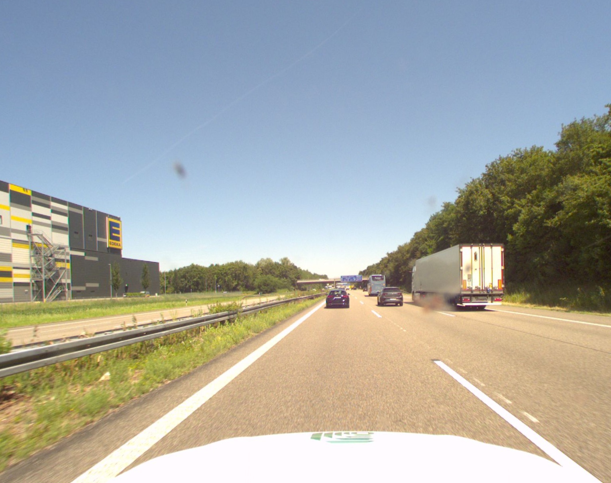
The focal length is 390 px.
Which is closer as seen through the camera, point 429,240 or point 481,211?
point 481,211

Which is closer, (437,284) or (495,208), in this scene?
(437,284)

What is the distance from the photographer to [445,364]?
23.4 feet

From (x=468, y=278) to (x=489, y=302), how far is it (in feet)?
6.38

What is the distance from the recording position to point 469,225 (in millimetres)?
50049

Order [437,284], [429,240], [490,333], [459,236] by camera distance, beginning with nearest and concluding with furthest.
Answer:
[490,333] < [437,284] < [459,236] < [429,240]

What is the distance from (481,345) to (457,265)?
14329mm

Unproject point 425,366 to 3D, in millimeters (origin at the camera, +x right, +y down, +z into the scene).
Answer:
(2270, 2324, 7039)

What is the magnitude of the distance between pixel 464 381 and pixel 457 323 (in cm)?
986

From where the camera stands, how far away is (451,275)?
2407 cm

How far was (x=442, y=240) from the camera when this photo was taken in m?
63.5

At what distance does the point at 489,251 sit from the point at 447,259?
3.83 m

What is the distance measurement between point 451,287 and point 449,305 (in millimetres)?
1501

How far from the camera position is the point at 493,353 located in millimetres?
8286

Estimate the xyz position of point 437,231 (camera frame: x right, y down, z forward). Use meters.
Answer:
(22.70, -1.73, 66.23)

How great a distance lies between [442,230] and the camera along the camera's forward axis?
210 ft

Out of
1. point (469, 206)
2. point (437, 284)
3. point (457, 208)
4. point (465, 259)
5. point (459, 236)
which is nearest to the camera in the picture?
point (465, 259)

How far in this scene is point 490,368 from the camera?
664 cm

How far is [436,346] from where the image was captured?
365 inches

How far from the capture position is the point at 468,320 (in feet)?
53.4

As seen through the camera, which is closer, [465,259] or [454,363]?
[454,363]

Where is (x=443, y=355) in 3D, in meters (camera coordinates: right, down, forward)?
(2.99, 2.43, 8.06)

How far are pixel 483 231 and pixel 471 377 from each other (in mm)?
44828
